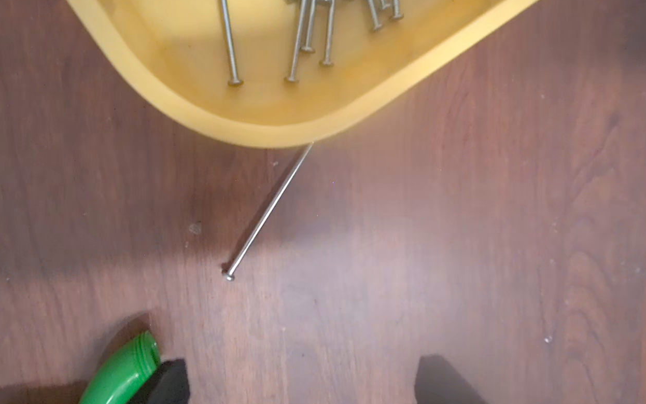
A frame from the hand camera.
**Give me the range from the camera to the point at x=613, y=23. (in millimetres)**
199 millimetres

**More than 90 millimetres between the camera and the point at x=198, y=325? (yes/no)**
Yes

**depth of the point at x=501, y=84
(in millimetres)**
188 millimetres

